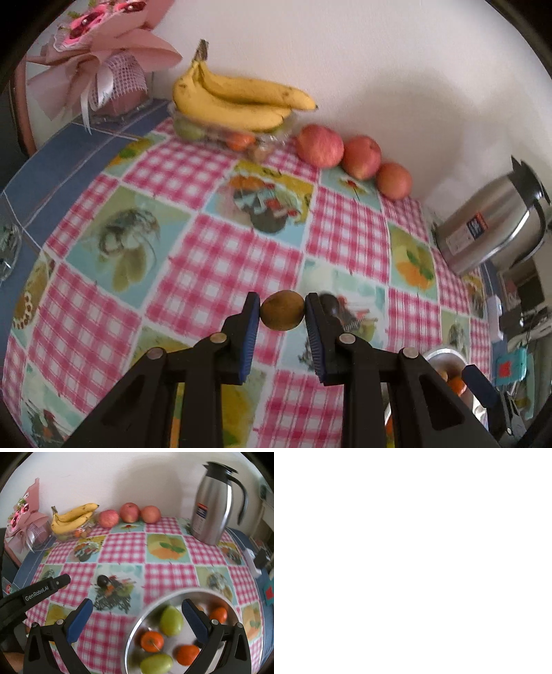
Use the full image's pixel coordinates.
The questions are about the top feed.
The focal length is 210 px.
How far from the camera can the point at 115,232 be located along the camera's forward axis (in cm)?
17.5

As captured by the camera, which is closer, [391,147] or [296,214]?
[296,214]

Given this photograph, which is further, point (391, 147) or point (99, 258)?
point (391, 147)

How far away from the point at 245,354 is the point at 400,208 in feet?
1.304

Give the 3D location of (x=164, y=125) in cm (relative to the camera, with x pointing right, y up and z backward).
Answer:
(-20.2, 20.6, -29.0)

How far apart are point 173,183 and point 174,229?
0.067 metres

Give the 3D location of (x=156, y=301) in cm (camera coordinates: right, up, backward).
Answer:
(-10.9, -5.2, -16.0)

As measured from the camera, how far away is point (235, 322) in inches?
3.59

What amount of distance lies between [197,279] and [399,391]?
178 mm

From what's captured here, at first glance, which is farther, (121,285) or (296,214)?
(296,214)

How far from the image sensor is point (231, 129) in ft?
0.813

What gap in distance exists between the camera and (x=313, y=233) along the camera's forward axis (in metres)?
0.251

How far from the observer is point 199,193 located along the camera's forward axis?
9.09 inches

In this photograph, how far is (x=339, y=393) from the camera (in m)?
0.160

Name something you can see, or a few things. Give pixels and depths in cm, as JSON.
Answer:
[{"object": "table", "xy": [221, 248], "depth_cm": 20.7}]

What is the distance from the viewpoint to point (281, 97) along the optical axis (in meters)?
0.256

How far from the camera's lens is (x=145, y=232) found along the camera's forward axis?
7.40 inches

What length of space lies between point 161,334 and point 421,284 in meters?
0.339
